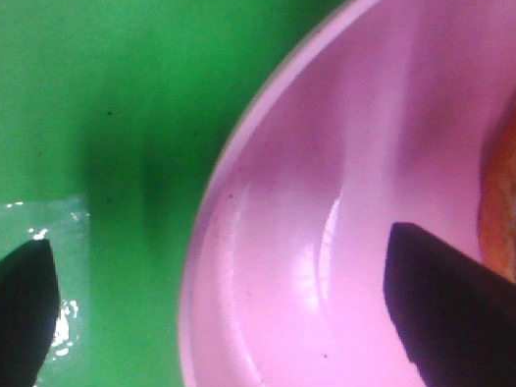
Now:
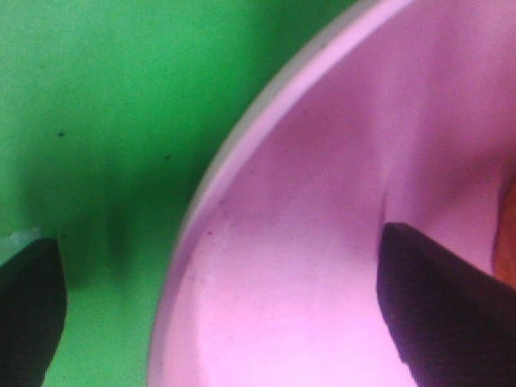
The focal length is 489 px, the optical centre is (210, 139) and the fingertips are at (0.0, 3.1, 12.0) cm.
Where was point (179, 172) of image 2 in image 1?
[204, 145]
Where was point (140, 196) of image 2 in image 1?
[172, 166]
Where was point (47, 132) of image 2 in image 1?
[98, 111]
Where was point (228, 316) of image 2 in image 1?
[246, 272]
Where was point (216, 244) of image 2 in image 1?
[236, 206]
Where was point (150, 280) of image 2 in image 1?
[179, 239]
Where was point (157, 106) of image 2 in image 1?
[188, 90]
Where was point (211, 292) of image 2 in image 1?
[232, 249]
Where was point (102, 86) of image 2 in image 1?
[143, 74]
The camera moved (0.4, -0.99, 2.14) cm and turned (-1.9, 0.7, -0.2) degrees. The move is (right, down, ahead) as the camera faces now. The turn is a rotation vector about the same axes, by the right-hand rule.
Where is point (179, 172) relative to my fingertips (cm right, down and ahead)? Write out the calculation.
In image 1: (204, 145)
Lens distortion: small
With the camera's turn undone = (204, 145) rotated by (1.9, -0.7, 0.2) degrees = (198, 129)
Shift in y = 129 - 172 = -43 px
Pixels from centre = 129 - 139 = -10 px
Depth = (focal length × move down - pixels from centre × move ahead) / shift = (489 × (-0.99) - (-10) × 2.14) / (-43) = (-484.11 - (-21.4)) / (-43) = -462.71 / (-43) = 10.8 cm
Right of the camera = (x - centre x) × depth / focal length = (179 - 210) × 10.8 / 489 = -0.7 cm
Down from the camera = (y - centre y) × depth / focal length = (172 - 139) × 10.8 / 489 = 0.7 cm
From the fingertips = (right, down, depth) - fingertips = (-0.7, 0.7, 10.8) - (0.0, 3.1, 12.0) = (-0.7, -2.4, -1.2) cm
Between the fingers? no
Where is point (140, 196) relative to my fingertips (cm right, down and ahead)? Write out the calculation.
In image 1: (172, 166)
Lens distortion: small
With the camera's turn undone = (172, 166) rotated by (1.9, -0.7, 0.2) degrees = (166, 150)
Shift in y = 150 - 196 = -46 px
Pixels from centre = 150 - 139 = 11 px
Depth = (focal length × move down - pixels from centre × move ahead) / shift = (489 × (-0.99) - 11 × 2.14) / (-46) = (-484.11 - 23.54) / (-46) = -507.65 / (-46) = 11.0 cm
Right of the camera = (x - centre x) × depth / focal length = (140 - 210) × 11.0 / 489 = -1.6 cm
Down from the camera = (y - centre y) × depth / focal length = (196 - 139) × 11.0 / 489 = 1.3 cm
From the fingertips = (right, down, depth) - fingertips = (-1.6, 1.3, 11.0) - (0.0, 3.1, 12.0) = (-1.6, -1.8, -1.0) cm
Between the fingers? no
